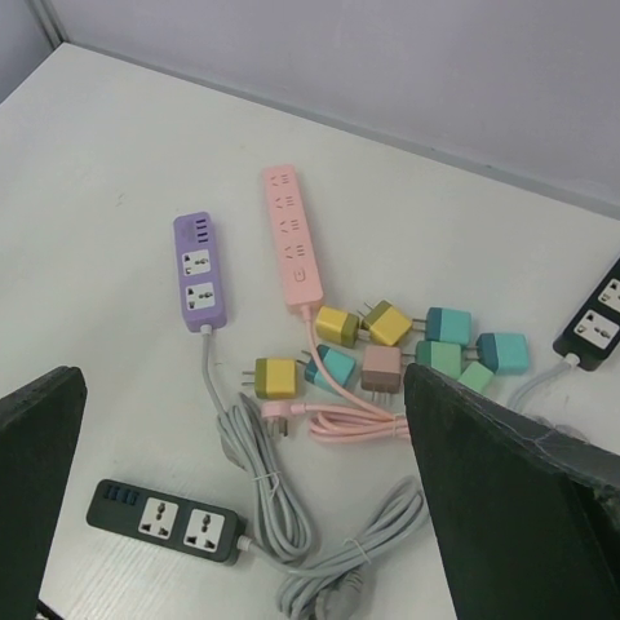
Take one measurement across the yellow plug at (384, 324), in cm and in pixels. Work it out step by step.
True size ~ 4.5 cm
Endpoints: (369, 313), (402, 338)
Size in pixels = sqrt((402 - 369)**2 + (338 - 313)**2) = 41 px
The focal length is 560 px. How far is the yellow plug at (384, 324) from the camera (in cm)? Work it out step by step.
Distance from the camera = focal length * true size / size in pixels = 560 * 4.5 / 41 = 61.5 cm
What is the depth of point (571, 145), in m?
0.662
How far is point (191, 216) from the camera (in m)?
0.733
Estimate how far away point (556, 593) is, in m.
0.077
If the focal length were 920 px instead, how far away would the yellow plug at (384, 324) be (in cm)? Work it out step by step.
Distance from the camera = focal length * true size / size in pixels = 920 * 4.5 / 41 = 101.0 cm
